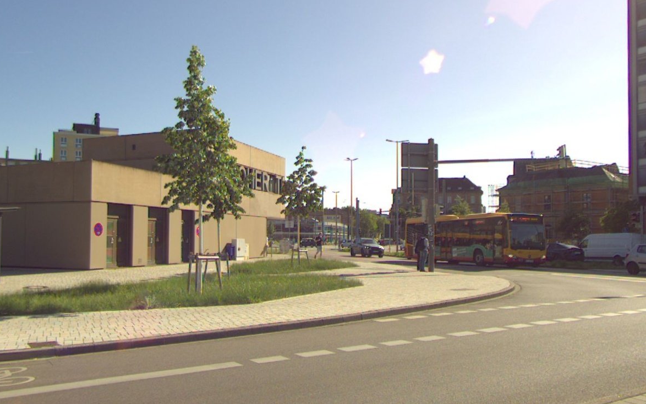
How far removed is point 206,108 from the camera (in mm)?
13802

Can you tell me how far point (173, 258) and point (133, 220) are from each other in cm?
413

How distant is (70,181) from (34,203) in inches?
88.1

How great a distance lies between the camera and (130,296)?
11.4 metres

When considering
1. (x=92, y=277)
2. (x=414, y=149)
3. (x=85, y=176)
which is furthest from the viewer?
(x=414, y=149)

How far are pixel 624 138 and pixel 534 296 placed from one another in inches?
2963

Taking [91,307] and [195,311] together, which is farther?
[91,307]

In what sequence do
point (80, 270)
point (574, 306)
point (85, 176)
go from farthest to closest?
point (85, 176)
point (80, 270)
point (574, 306)

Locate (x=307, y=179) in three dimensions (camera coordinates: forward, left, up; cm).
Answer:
(2624, 80, 103)

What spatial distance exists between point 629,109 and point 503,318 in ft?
262

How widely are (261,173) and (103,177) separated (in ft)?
56.8

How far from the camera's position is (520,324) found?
9.12 metres

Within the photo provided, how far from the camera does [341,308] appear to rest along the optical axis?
10.3 meters

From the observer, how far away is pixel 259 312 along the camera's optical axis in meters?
9.76

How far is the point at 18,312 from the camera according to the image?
959 centimetres

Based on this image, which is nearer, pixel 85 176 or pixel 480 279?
pixel 480 279

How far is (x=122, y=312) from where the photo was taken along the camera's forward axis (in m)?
9.66

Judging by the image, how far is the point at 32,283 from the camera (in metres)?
15.1

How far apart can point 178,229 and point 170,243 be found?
0.97 meters

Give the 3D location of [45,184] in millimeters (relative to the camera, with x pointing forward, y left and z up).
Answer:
(22976, 12334, 786)

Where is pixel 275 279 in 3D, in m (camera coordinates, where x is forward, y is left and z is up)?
(15.42, 1.37, -2.13)

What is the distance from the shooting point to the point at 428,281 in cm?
1748

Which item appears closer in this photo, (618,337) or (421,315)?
(618,337)
